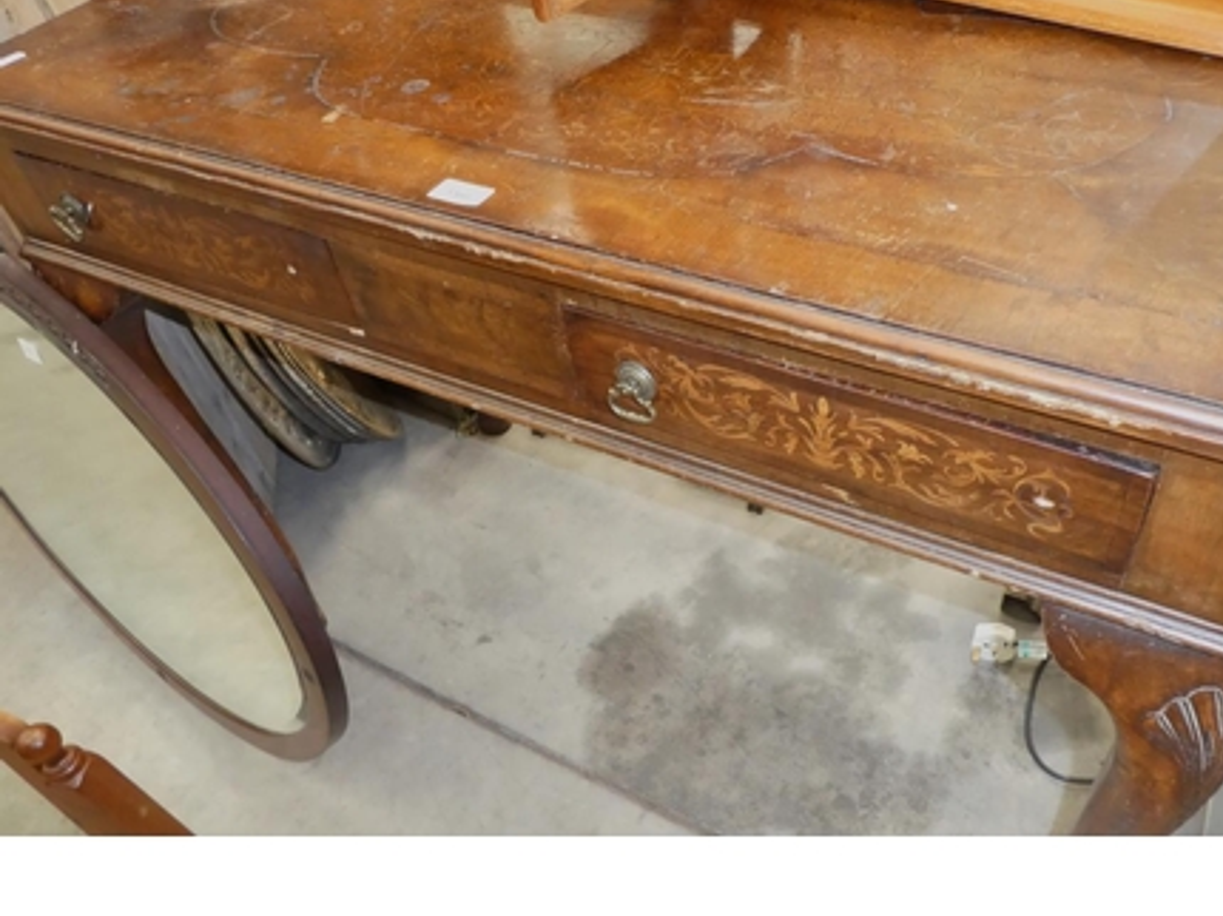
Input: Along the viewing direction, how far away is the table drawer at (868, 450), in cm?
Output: 96.5cm
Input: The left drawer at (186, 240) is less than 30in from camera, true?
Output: no
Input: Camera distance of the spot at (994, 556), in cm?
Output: 97.0cm
